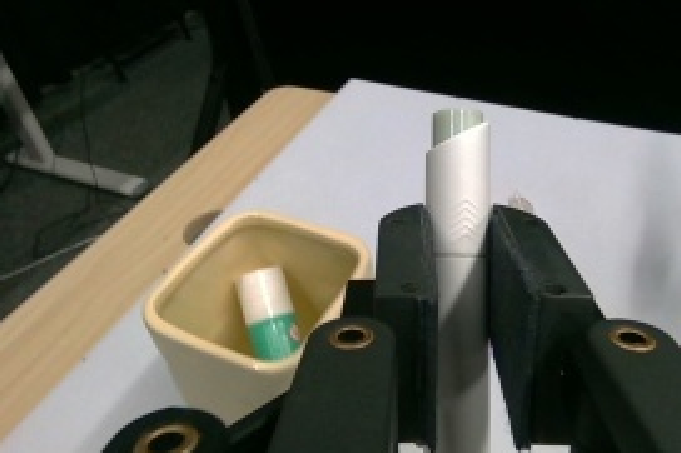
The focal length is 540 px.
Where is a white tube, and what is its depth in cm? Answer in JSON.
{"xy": [464, 444], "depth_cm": 9.1}
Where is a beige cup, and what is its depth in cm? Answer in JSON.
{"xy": [229, 381], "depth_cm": 22.0}
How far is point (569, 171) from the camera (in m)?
0.48
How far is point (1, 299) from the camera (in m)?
1.25
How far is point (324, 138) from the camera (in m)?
0.53
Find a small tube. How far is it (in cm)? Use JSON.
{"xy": [269, 311], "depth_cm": 27.6}
